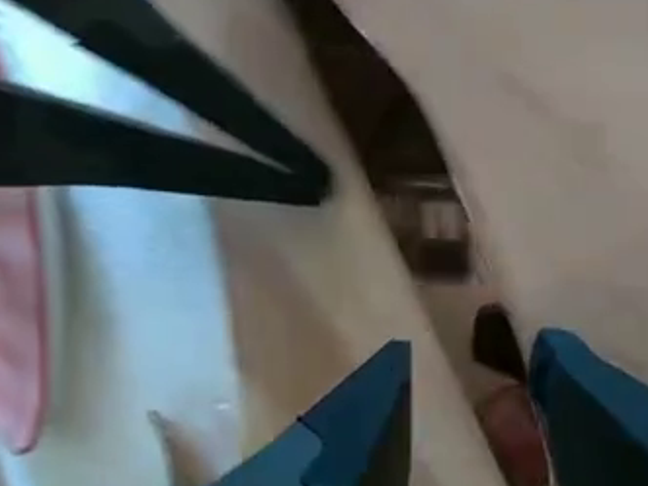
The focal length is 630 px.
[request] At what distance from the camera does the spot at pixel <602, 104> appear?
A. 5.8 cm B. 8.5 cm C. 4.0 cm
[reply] B
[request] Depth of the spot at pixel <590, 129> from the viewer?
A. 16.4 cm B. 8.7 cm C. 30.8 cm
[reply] B
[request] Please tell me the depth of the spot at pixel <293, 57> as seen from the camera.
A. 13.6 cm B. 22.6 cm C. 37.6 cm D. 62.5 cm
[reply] A
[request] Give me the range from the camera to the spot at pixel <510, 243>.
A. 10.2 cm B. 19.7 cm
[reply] A
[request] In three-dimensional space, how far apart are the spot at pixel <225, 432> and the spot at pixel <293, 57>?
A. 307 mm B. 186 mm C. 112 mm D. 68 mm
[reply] C
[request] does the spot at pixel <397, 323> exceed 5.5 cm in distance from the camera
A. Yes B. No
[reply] A
